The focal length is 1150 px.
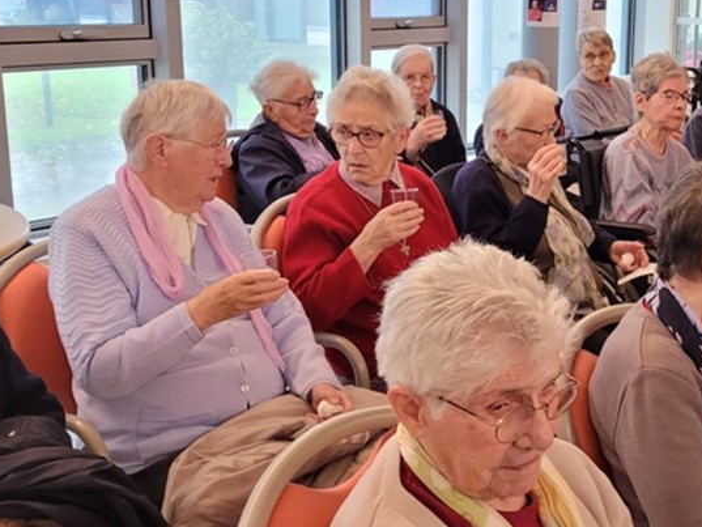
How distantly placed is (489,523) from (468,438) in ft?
0.34

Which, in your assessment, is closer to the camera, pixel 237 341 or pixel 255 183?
pixel 237 341

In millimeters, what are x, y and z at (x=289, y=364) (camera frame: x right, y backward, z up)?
(-117, -2286, -196)

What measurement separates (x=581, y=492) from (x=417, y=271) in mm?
372

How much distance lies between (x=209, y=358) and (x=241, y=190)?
1.59 m

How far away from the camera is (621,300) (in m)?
3.05

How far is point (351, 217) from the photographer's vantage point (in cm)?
256

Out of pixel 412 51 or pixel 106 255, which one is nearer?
pixel 106 255

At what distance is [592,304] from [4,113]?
8.87 feet

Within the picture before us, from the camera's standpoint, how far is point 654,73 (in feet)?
13.0

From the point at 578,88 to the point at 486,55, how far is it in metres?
1.73

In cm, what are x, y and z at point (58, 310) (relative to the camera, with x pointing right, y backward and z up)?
(-50, -211, -8)

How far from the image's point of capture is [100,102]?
5.18 metres

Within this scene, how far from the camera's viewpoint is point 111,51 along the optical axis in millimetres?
4997

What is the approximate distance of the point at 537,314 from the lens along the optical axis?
1.31m

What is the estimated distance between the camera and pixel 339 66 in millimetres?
6154

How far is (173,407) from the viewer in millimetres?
2072

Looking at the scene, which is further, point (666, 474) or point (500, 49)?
point (500, 49)

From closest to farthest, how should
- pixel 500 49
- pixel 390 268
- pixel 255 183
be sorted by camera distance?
1. pixel 390 268
2. pixel 255 183
3. pixel 500 49

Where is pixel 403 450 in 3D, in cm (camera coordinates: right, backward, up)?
(6, -132, -21)

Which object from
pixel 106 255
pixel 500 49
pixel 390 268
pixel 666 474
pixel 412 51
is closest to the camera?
pixel 666 474

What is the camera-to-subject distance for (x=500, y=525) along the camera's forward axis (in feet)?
4.29

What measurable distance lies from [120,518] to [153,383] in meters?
0.46
